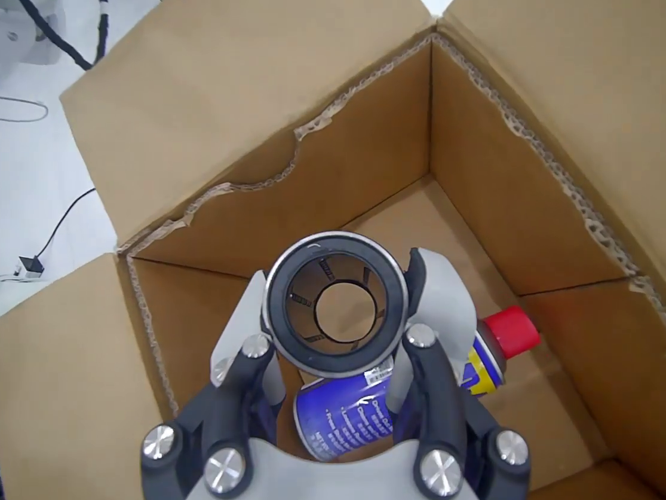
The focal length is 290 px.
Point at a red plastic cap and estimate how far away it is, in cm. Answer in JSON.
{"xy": [517, 335], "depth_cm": 19.8}
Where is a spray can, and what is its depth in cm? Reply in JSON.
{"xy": [339, 416], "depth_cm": 20.2}
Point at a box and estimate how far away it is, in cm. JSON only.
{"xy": [546, 135], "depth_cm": 11.2}
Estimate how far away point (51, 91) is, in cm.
146.6
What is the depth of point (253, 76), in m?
0.155
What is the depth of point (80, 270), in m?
0.177
